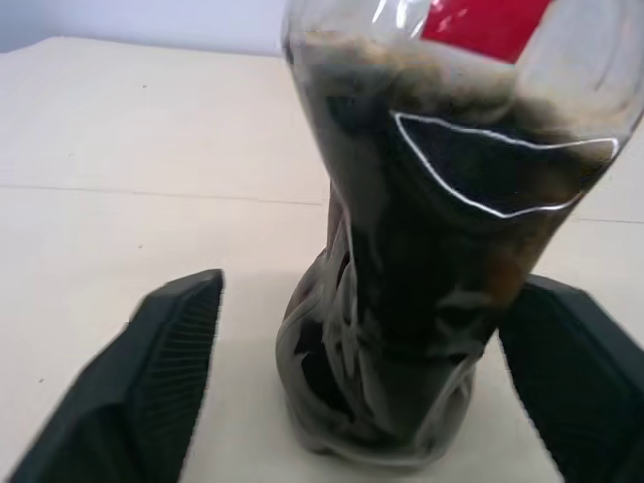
What distance separates the spot at (627,361) from the camera (cm)?
Answer: 6.0
At what distance from the camera does the spot at (604,367) appear (cm)?
Answer: 6.1
what is distance of the spot at (603,369) to the camera
(in cm)
Answer: 6.2
Of the spot at (449,244) and the spot at (199,355), which lies nearer to the camera?
Answer: spot at (449,244)
Please tell me the depth of the spot at (184,316) as seen from the camera. (in cm)
Answer: 7.5
